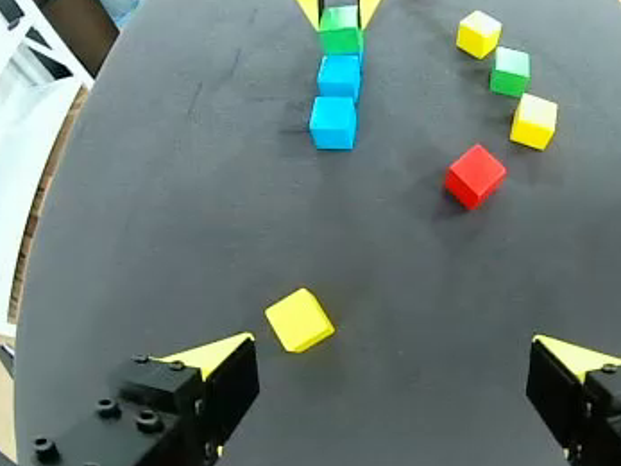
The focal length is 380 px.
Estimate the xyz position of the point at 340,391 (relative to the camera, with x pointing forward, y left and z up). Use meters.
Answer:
(0.240, -0.017, -0.107)

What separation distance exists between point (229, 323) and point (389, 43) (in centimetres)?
28.8

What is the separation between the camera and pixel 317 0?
0.256 meters

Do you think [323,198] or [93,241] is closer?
[323,198]

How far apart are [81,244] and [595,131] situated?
495 mm

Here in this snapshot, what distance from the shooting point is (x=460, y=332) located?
0.766 ft

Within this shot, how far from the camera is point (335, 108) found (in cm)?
27.9

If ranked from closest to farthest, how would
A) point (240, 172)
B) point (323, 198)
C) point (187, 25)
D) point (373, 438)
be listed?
point (373, 438) → point (323, 198) → point (240, 172) → point (187, 25)

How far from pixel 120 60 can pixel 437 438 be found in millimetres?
522

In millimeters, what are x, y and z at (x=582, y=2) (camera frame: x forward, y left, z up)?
(304, -316, 281)

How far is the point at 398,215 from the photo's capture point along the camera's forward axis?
27.0cm

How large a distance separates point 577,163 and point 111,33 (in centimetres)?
211.8

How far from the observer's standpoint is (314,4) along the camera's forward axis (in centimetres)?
25.8

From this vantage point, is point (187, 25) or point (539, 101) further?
point (187, 25)

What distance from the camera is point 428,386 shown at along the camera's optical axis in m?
0.227

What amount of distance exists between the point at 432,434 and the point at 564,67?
349mm

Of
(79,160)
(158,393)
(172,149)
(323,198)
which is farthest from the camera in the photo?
(79,160)

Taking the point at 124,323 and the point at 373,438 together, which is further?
the point at 124,323

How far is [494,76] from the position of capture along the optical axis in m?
0.270

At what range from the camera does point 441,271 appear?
0.250 meters

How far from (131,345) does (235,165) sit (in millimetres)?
177

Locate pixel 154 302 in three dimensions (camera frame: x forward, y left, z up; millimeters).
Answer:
(290, 130, -57)

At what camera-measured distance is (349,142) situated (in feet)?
0.935
